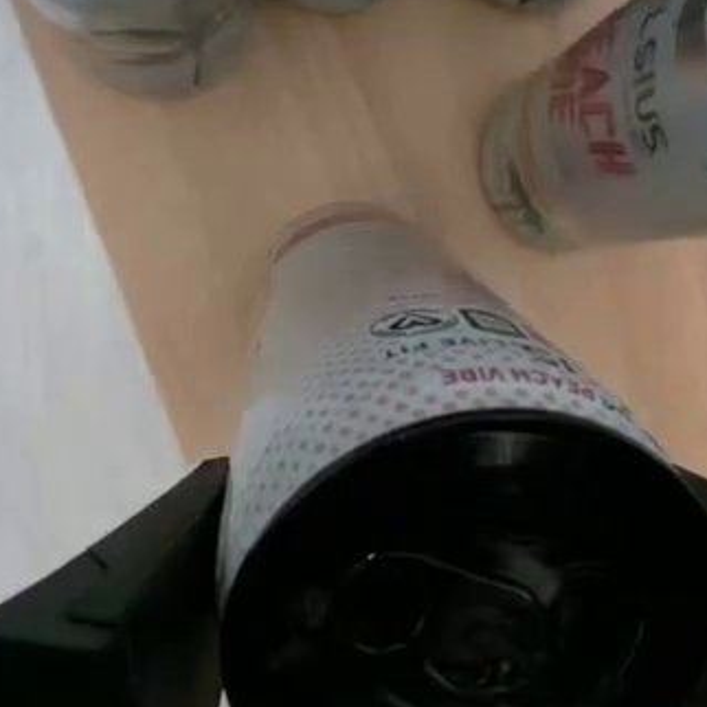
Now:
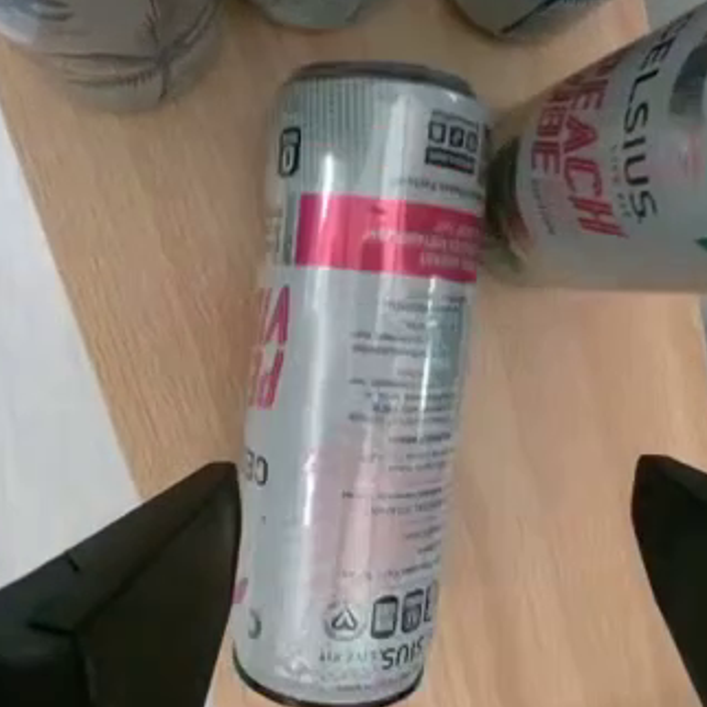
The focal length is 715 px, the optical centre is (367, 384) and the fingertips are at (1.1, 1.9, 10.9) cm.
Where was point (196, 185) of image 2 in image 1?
[233, 170]
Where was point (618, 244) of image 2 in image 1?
[632, 183]
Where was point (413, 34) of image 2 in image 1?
[434, 14]
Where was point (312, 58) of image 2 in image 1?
[338, 43]
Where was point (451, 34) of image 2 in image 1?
[471, 11]
